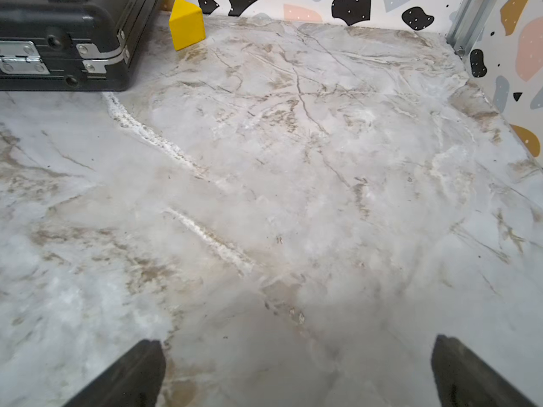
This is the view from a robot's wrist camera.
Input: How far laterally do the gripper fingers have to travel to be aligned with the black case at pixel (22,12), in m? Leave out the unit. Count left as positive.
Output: +0.195
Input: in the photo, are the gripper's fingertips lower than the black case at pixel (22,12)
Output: yes
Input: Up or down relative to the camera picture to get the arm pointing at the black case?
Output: up
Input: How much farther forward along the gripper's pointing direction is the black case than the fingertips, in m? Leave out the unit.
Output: 0.166
